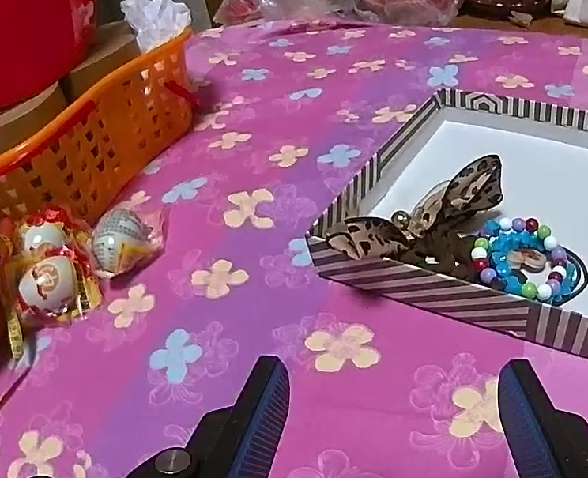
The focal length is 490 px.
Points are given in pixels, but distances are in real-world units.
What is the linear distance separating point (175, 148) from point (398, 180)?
0.279 meters

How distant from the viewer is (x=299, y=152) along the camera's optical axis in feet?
1.552

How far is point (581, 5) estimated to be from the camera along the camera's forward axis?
72.1 centimetres

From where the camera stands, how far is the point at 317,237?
0.305 meters

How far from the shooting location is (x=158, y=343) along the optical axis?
1.059 ft

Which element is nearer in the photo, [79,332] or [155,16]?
[79,332]

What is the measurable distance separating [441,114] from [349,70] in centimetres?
21.2

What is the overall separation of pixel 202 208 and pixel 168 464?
0.344 m

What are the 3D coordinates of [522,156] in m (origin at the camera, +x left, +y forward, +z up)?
(-0.192, 0.379, 0.072)

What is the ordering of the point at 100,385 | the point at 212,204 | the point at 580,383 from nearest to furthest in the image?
1. the point at 580,383
2. the point at 100,385
3. the point at 212,204

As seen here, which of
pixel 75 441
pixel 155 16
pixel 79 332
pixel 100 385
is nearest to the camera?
pixel 75 441

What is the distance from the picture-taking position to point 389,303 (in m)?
0.301

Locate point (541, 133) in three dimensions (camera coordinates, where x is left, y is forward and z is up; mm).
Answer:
(-218, 389, 98)

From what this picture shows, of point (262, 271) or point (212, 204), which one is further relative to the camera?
point (212, 204)

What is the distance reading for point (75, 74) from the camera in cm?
43.9

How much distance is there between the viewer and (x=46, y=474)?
25.8cm

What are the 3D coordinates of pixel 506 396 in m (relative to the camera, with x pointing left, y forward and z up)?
(-0.051, 0.107, -0.039)

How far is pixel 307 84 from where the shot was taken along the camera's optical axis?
1.961 ft

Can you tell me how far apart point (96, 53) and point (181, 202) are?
0.195m

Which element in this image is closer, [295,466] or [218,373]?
[295,466]

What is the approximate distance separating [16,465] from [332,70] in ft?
1.874

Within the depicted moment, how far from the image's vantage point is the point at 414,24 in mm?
772

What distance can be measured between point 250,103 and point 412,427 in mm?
449
